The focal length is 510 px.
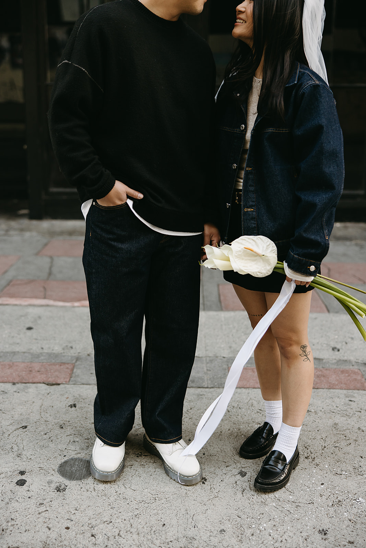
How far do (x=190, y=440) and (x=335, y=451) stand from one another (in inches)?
26.2

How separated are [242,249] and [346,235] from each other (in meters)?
4.15

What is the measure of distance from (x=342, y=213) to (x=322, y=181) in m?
4.50

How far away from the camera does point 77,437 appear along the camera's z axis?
2.39 meters

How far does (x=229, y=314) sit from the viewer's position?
3727 millimetres

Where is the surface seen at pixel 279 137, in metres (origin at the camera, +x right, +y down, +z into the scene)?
(0.35, -0.50, 1.87)

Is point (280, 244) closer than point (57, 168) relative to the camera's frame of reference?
Yes

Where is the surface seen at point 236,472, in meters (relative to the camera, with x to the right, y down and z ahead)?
(0.23, 0.86, 2.20)

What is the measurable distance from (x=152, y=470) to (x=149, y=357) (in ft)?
1.60

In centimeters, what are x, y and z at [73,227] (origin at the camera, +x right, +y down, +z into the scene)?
(-126, -54, 584)

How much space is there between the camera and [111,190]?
1.87 meters

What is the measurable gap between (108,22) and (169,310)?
112cm

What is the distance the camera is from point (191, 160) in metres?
2.05

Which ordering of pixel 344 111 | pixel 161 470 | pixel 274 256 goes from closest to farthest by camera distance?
1. pixel 274 256
2. pixel 161 470
3. pixel 344 111

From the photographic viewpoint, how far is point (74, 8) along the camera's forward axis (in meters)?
5.59

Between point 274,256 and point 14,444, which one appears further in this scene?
point 14,444

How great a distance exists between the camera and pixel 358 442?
237 cm

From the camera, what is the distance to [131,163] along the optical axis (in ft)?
6.27

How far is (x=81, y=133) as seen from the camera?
5.97 ft

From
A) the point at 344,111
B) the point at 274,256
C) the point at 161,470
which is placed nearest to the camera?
the point at 274,256

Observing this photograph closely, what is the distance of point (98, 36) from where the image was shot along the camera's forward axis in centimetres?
177

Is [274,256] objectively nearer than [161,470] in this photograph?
Yes

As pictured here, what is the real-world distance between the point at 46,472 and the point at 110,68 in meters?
1.63
